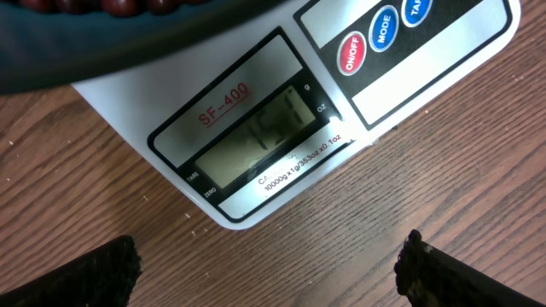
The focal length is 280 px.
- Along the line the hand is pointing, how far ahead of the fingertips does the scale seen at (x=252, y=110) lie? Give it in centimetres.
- Approx. 3.5 centimetres.
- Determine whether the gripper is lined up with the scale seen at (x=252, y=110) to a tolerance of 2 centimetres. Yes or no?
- no
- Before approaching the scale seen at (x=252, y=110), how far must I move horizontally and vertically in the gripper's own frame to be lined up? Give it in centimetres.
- Left 0.8 centimetres, up 4.0 centimetres.
